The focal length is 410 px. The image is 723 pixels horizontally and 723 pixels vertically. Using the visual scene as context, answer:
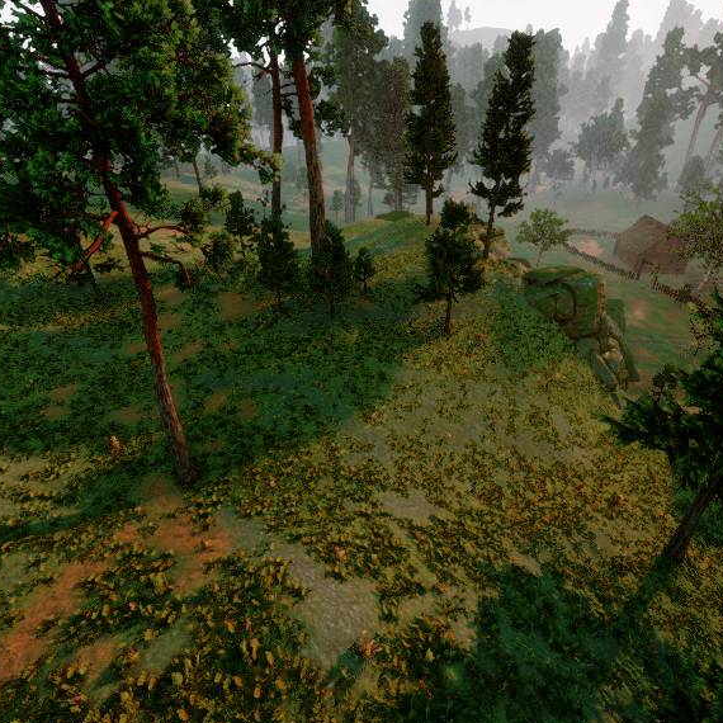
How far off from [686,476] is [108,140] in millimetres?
21459

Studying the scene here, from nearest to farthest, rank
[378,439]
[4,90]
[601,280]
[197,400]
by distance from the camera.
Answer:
[4,90], [378,439], [197,400], [601,280]

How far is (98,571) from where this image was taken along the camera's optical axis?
14.2 meters

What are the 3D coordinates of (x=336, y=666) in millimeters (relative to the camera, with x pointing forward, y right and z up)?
(10166, -594, -7499)

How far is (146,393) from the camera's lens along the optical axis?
22.9 m

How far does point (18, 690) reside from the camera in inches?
390

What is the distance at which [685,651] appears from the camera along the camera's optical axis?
49.3 ft

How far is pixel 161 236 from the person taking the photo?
1756 inches

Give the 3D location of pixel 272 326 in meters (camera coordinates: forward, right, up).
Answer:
(26.14, -5.69, 2.26)

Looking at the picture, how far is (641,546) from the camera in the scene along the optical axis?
19483 millimetres

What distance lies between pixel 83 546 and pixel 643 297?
233 feet

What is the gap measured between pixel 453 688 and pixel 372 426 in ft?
39.4

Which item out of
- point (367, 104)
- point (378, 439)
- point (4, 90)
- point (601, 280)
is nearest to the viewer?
point (4, 90)

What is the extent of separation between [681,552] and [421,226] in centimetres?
3380

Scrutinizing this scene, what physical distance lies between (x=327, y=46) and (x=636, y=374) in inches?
3019

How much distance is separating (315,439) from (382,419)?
3.82 meters

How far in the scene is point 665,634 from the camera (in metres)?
15.3

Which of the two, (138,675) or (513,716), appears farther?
(513,716)

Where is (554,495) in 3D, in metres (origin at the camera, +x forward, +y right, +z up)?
(21.93, 10.56, -7.27)

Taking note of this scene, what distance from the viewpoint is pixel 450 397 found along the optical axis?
943 inches

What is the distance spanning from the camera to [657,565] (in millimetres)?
18303

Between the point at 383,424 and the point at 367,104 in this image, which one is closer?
the point at 383,424
